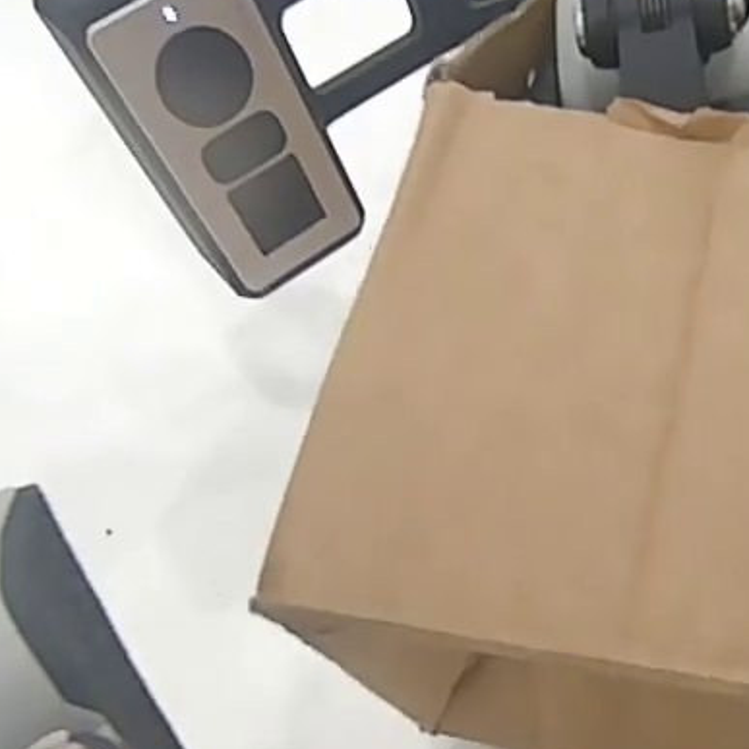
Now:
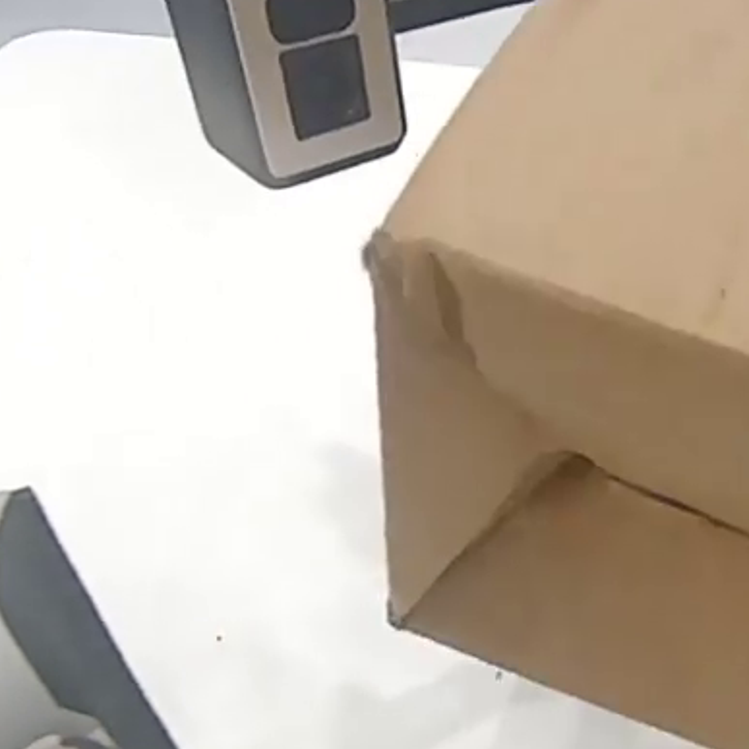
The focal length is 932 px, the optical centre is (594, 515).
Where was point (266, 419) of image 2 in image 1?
[188, 274]
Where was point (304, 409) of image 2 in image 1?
hidden
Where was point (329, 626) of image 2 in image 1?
[258, 510]
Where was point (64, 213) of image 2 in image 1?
out of view
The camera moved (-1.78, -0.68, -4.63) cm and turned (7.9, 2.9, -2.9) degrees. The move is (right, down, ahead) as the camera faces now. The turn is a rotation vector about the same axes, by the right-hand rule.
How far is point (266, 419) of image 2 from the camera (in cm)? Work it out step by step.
Match in image 1: (188, 274)
Lens distortion: small
Without the rotation = (188, 274) rotated by (-7.9, -2.9, 2.9) degrees = (152, 382)
Parallax in x = 152 - 266 = -114 px
Pixels from centre = 152 - 594 = -442 px
Depth = (focal length * move right - pixels from centre * move ahead) / parallax = (932 * (-1.78) - (-442) * (-4.63)) / (-114) = (-1658.96 - 2046.46) / (-114) = -3705.42 / (-114) = 32.5 cm
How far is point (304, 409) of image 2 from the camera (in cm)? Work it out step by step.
Match in image 1: hidden, so can't triangulate
Depth ~ 32.5 cm
